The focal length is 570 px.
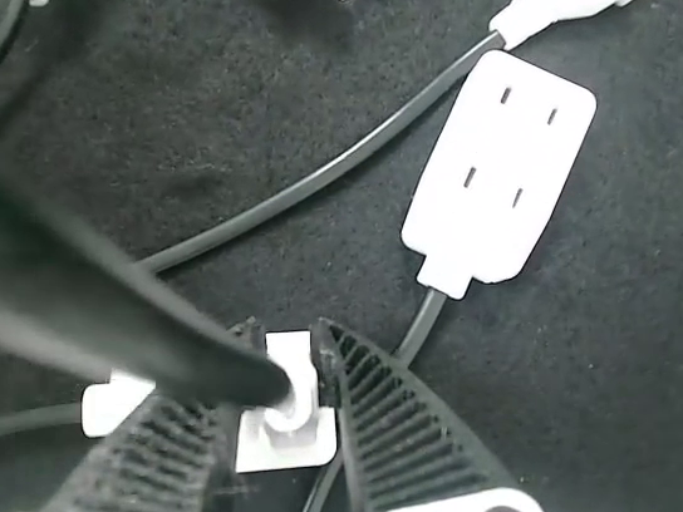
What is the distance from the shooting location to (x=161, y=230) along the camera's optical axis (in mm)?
143

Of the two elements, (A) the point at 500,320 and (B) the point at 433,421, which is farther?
(A) the point at 500,320

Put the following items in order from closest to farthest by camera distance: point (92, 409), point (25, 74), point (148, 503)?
point (148, 503) < point (92, 409) < point (25, 74)

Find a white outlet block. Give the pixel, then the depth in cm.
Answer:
(500, 181), 13.1 cm

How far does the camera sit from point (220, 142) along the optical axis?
147mm

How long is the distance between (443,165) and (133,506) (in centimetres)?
9.2

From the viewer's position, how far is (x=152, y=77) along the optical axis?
0.147m

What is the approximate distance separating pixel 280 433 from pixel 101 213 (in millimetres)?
72

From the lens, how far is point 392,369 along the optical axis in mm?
112

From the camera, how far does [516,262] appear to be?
134 millimetres

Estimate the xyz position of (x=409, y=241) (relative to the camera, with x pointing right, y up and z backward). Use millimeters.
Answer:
(16, 3, -137)

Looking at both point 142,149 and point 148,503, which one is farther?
point 142,149

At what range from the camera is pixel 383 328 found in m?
0.145

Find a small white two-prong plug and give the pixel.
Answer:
(293,407)

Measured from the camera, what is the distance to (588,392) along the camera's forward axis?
0.148m

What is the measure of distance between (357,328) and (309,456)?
3.6 cm

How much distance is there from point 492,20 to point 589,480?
0.398ft

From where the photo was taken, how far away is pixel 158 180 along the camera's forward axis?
145mm

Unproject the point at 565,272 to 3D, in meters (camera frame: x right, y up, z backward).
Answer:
(0.058, -0.004, -0.150)
